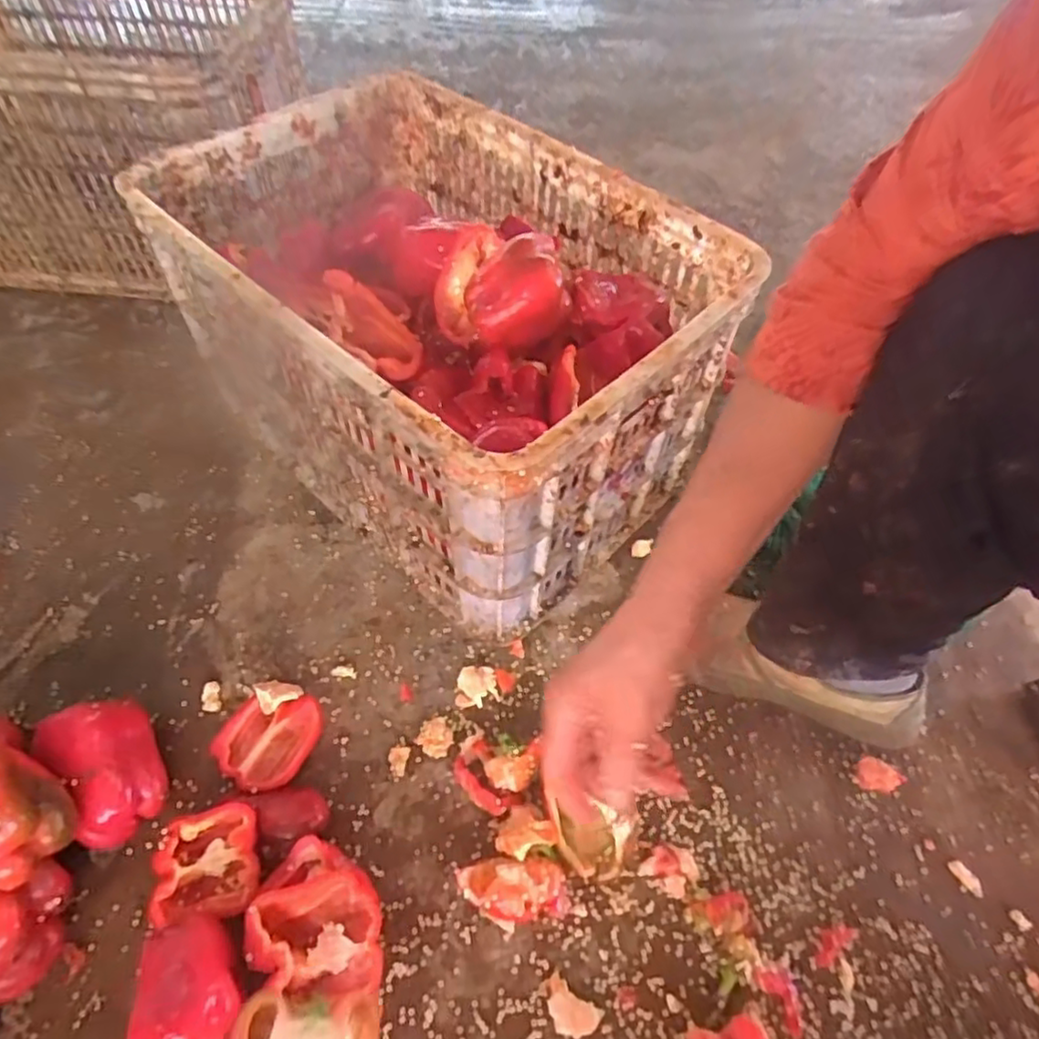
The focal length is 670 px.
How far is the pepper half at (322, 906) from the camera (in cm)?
50.7
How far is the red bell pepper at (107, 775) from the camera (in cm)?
56.2
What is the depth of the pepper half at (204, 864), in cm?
53.9
